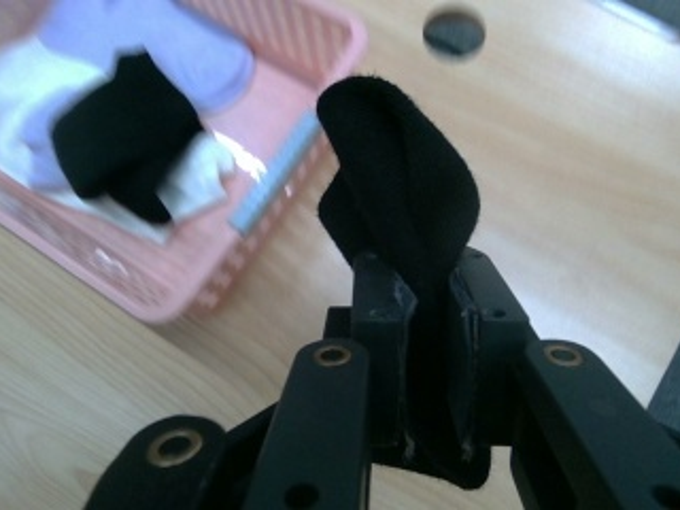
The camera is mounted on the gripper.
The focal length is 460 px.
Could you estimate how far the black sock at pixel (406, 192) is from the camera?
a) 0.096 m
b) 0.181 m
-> a) 0.096 m
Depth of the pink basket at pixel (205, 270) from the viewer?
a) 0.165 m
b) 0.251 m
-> b) 0.251 m
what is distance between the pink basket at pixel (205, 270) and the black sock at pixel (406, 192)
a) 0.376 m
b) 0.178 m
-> b) 0.178 m
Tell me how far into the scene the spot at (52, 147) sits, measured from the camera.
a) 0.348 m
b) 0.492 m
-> a) 0.348 m
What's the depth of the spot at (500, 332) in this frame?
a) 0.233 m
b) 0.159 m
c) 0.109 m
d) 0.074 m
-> d) 0.074 m
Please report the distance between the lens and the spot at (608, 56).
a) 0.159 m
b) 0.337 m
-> b) 0.337 m
